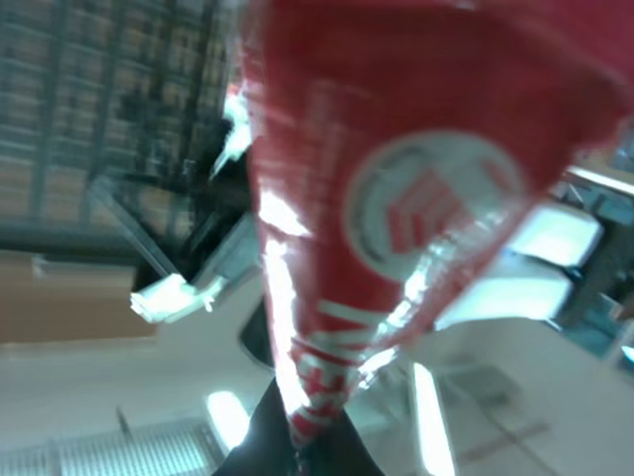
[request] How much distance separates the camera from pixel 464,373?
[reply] ~3603 millimetres
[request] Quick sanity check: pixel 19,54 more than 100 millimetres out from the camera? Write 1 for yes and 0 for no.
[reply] 1
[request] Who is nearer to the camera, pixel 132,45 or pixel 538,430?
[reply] pixel 132,45
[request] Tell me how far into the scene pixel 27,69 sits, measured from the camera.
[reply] ~290 millimetres
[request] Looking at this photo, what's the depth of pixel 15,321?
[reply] ~801 millimetres
